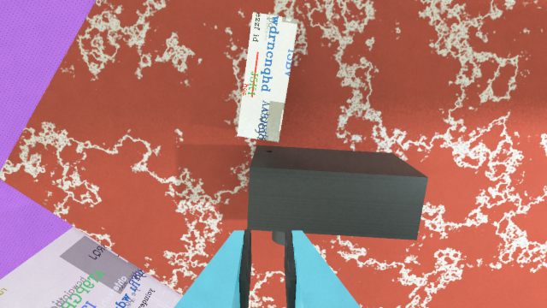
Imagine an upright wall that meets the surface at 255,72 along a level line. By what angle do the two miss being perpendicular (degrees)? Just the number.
0
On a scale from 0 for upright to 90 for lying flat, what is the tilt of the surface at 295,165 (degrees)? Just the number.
1
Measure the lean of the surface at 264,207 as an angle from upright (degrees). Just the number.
90
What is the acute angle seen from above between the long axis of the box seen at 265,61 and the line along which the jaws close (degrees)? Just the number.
82
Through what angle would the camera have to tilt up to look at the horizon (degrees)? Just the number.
76
